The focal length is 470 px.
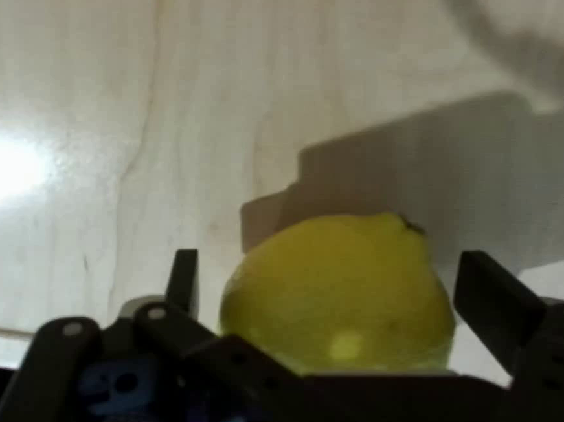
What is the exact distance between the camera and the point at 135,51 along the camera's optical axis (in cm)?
14.9

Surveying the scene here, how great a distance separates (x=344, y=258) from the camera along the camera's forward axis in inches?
5.54

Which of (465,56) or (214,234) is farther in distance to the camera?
(214,234)

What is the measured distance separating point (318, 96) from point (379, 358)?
0.082 meters

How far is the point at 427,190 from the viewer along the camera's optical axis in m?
0.166

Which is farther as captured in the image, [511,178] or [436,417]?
[511,178]

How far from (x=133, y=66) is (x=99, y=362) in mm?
94

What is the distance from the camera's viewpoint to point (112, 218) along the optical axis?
6.70 inches

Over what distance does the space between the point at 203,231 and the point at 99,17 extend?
7.9cm

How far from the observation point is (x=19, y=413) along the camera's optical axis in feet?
0.262

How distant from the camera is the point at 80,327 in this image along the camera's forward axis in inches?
4.07

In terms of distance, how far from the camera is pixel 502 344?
0.139m

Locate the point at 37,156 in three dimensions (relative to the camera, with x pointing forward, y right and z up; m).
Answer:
(0.162, -0.086, 0.019)

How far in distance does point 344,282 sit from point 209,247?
0.059 m

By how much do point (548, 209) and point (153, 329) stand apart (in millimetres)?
137

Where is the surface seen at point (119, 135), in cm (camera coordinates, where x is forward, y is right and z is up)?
(15.9, -5.6, 2.6)

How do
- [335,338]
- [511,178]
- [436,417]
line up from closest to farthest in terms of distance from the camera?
1. [436,417]
2. [335,338]
3. [511,178]

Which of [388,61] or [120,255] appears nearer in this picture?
[388,61]

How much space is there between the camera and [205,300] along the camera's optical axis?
183mm

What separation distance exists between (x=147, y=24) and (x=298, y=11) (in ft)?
0.154

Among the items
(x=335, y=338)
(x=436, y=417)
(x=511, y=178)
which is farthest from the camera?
(x=511, y=178)

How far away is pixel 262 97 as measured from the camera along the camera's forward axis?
15.5 centimetres

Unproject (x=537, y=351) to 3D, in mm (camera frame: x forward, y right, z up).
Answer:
(99, 51, -28)
